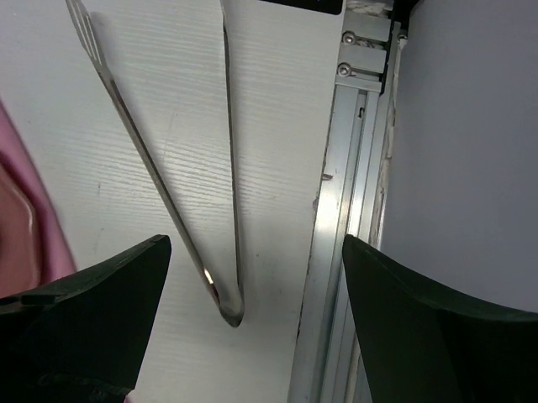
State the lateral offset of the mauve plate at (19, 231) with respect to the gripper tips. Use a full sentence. To be in line with the mauve plate at (19, 231), the fingertips should slide 7.1 inches to the left.
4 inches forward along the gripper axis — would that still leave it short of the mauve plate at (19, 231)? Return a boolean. False
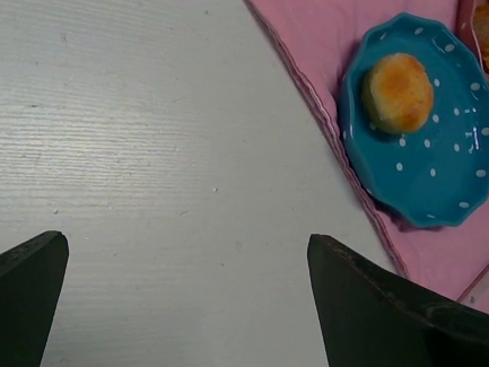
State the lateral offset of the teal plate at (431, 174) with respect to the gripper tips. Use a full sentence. To be in line with the teal plate, the fingertips should slide 8.7 inches to the right.
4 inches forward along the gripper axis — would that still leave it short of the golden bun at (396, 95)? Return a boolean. True
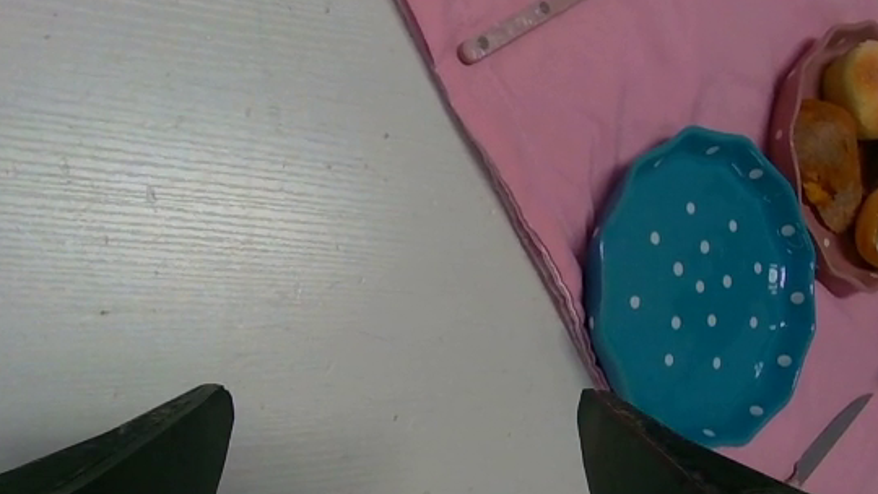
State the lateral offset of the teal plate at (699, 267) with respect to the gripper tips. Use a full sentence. To be in line with the teal plate, the fingertips should slide 7.0 inches to the right.
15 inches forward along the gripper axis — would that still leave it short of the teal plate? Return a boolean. False
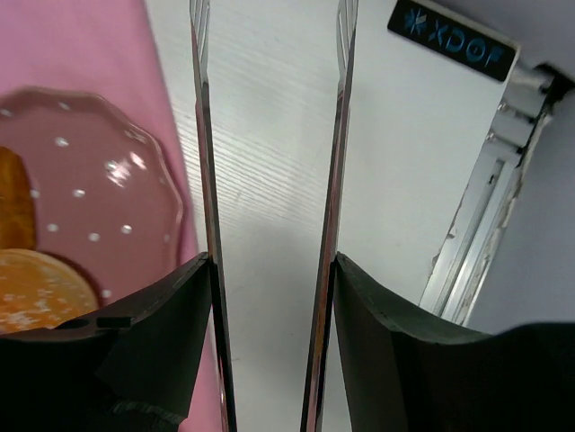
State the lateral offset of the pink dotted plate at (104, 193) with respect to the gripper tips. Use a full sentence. To be in line with the pink dotted plate, the fingertips should slide 5.3 inches to the left.
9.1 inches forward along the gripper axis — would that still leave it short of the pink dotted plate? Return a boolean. False
